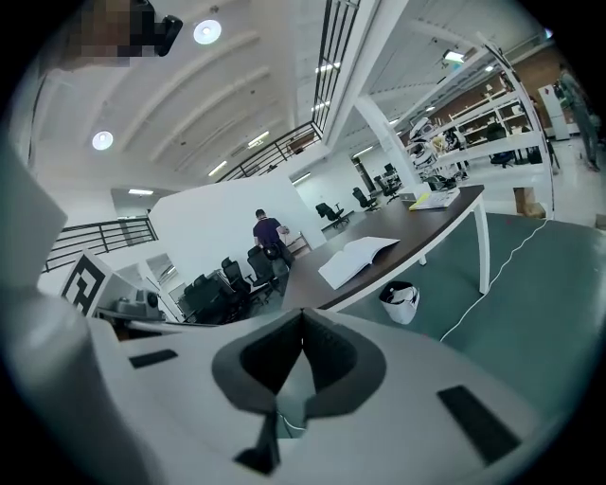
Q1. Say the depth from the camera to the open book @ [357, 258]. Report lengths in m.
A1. 0.66 m

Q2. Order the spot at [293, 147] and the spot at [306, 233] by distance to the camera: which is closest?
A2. The spot at [306, 233]

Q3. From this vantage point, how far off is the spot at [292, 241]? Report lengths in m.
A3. 3.13 m

